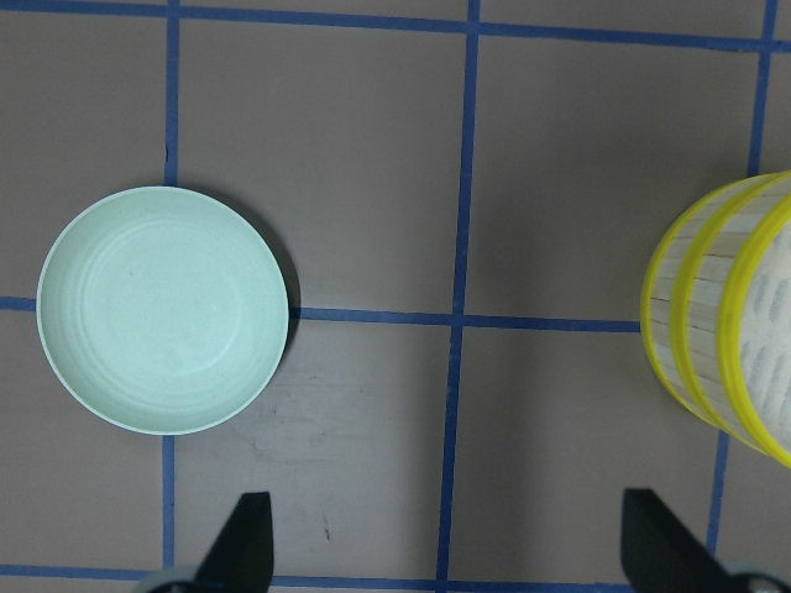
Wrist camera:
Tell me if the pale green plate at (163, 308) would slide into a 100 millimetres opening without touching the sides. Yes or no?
no
